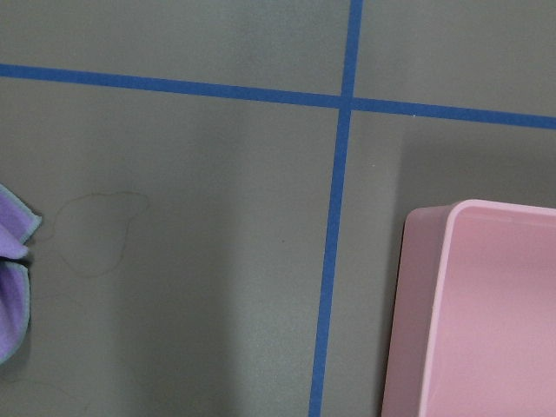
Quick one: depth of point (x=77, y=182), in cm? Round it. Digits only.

33

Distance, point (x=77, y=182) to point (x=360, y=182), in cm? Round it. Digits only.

23

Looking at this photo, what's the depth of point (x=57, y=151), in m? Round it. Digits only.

0.33

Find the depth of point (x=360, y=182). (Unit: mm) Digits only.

332

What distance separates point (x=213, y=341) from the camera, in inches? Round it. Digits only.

13

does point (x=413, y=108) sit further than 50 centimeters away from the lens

No

